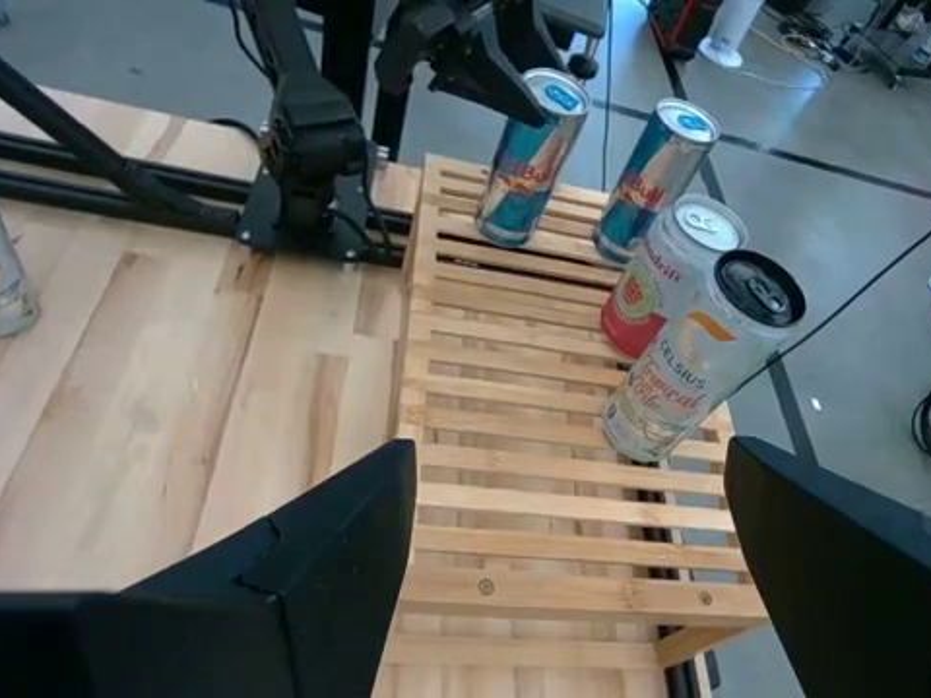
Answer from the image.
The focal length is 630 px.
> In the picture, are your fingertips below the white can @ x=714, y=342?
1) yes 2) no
1
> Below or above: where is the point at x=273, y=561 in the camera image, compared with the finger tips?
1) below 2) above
1
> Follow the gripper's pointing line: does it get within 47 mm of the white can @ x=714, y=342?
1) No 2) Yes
1
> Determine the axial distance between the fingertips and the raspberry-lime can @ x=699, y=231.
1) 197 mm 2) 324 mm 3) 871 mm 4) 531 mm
2
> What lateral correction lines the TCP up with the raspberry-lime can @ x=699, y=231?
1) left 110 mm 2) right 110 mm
2
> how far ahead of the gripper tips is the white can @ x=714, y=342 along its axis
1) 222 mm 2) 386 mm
1
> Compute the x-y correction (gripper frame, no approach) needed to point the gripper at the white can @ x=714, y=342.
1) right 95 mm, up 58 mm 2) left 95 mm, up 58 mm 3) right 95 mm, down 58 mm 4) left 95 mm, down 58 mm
3
